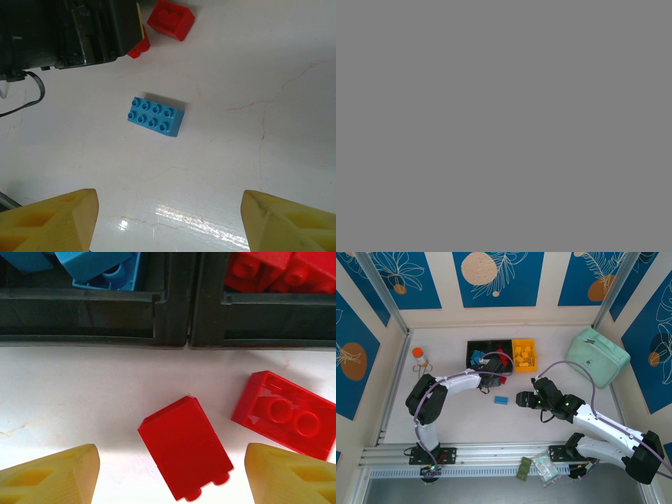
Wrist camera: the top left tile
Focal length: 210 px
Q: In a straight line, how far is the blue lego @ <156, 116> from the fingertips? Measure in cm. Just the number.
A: 15.0
